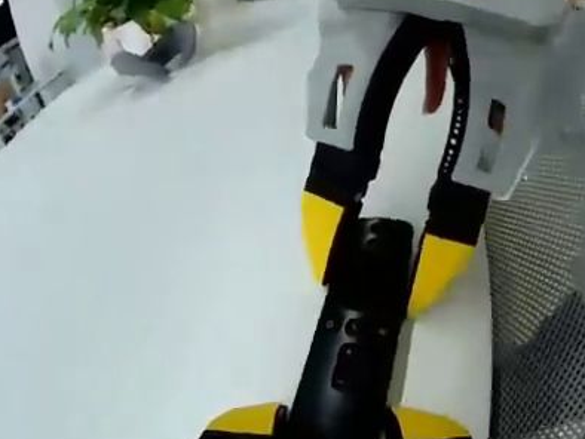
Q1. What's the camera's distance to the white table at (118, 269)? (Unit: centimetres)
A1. 20.1

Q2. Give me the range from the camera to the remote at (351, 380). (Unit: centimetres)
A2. 11.3

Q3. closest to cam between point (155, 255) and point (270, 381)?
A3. point (270, 381)

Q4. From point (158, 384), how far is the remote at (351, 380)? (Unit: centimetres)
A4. 10.3

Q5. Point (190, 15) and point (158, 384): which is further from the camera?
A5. point (190, 15)

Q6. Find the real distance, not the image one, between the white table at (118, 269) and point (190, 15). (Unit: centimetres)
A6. 51.3

